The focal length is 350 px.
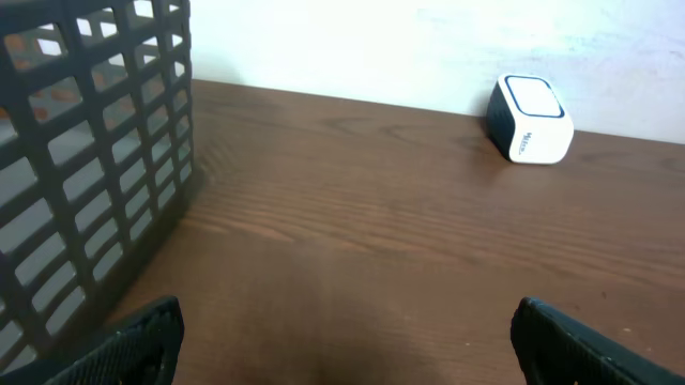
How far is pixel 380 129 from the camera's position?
0.524 metres

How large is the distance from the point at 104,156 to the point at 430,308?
0.252 metres

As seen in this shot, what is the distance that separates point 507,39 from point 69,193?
574mm

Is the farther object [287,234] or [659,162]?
[659,162]

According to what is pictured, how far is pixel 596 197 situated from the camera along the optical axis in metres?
0.443

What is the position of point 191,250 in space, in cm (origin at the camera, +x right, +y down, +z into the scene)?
(-13.5, 5.1, 30.4)

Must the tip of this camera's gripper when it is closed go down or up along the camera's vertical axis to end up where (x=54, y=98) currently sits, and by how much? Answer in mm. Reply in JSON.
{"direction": "up", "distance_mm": 79}

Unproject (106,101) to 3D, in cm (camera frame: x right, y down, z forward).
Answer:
(-12.9, -5.0, 18.6)

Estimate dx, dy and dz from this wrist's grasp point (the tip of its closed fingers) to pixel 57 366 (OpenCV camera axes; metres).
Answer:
(-0.049, -0.003, -0.035)

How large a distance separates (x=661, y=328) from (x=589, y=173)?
0.838 ft

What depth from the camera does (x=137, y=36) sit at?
0.202 metres

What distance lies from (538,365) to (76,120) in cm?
21.3

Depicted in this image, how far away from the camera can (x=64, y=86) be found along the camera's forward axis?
6.70 inches

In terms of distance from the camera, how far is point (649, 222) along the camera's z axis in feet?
1.349

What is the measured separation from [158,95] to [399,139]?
1.120ft

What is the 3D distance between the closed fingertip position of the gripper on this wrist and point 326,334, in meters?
0.175

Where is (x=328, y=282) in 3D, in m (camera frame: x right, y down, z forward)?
(-0.014, 0.075, 0.292)

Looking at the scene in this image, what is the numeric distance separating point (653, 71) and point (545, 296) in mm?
475

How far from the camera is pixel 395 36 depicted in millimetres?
539

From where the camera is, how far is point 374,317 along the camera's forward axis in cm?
27.1

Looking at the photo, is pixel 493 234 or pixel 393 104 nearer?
pixel 493 234

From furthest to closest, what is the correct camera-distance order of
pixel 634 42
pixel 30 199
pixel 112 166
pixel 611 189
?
pixel 634 42, pixel 611 189, pixel 112 166, pixel 30 199

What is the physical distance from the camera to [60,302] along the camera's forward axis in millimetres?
191

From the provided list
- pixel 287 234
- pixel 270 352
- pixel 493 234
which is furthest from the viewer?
pixel 493 234

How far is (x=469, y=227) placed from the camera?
37.0 centimetres

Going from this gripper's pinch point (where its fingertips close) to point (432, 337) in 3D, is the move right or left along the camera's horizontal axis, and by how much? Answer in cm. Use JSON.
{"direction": "right", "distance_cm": 6.8}
